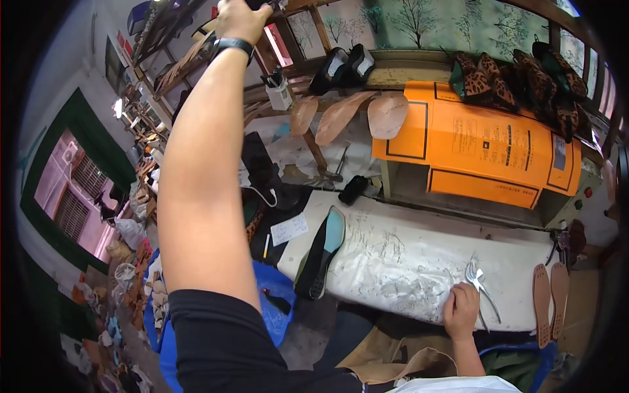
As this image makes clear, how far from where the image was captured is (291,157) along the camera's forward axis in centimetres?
83.1

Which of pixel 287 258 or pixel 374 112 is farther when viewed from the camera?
pixel 287 258

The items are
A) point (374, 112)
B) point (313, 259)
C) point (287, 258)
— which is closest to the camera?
point (374, 112)

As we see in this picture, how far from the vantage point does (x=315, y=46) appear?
58.3 centimetres

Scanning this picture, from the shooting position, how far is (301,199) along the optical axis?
0.70 metres

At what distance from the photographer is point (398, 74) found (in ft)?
1.43

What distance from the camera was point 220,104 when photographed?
0.18 m

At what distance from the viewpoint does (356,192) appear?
0.61 metres

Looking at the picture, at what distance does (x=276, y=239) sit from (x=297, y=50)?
0.69m

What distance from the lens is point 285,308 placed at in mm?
1151

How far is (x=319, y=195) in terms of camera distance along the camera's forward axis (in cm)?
68.8

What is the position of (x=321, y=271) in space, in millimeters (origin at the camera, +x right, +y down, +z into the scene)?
(-5, 202, 484)

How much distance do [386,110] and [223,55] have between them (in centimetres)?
27.8

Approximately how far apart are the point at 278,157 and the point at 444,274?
75.9 centimetres

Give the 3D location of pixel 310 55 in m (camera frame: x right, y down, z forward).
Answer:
(-0.047, -0.503, 0.622)

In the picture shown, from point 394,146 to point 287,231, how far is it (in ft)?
1.41

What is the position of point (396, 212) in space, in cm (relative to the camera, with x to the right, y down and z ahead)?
(21.3, 6.0, 55.9)

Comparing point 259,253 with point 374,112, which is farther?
point 259,253

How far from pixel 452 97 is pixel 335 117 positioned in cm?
25.5

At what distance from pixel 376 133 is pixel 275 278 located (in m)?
1.36

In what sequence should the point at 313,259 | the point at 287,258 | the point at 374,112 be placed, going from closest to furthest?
1. the point at 374,112
2. the point at 313,259
3. the point at 287,258

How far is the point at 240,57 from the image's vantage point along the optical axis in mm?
209
